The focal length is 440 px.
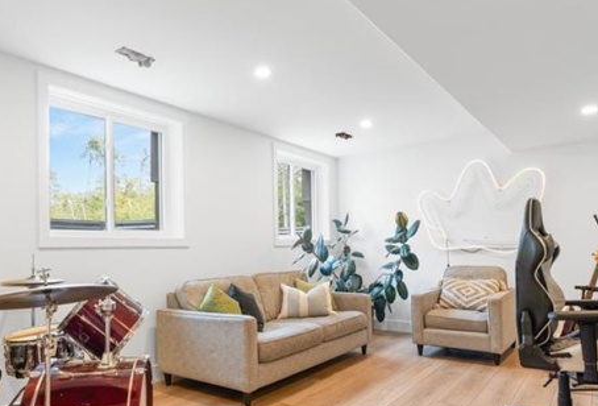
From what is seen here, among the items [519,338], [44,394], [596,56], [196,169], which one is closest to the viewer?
[44,394]

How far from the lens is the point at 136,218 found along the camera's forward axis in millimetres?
3680

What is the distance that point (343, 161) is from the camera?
20.9 ft

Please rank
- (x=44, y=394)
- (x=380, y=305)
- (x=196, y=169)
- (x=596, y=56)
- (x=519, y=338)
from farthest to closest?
(x=380, y=305) > (x=196, y=169) > (x=596, y=56) > (x=519, y=338) > (x=44, y=394)

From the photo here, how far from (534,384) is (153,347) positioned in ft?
9.96

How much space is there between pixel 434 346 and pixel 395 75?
2.70m

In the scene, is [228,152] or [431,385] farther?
[228,152]

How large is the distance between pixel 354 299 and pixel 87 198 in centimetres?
274

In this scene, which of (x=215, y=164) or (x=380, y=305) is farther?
(x=380, y=305)

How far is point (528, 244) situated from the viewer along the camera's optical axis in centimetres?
234

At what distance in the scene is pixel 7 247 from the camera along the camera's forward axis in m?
2.66

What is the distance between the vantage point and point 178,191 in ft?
12.9

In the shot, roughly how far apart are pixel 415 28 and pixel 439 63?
0.56 m

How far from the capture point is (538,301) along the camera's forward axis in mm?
2261

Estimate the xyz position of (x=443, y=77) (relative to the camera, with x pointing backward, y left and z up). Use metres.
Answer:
(-3.20, -0.98, 0.85)

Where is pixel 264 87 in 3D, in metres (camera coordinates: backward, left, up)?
(-3.55, 0.30, 0.90)

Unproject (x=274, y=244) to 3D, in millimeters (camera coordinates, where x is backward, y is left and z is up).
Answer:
(-5045, 305, -503)

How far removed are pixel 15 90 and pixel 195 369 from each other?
231cm

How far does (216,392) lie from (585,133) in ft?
14.5

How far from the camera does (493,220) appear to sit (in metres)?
5.26

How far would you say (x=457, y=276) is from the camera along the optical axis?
193 inches

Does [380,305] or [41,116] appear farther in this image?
[380,305]

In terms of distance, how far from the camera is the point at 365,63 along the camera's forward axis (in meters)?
3.23
